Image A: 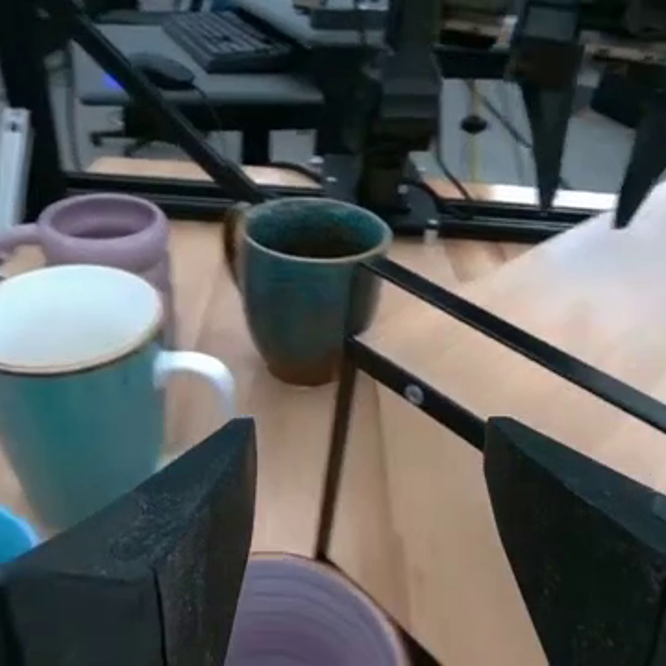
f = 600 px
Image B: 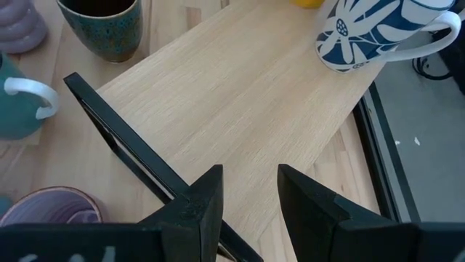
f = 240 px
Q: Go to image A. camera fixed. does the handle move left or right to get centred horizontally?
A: right
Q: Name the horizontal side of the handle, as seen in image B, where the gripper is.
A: right
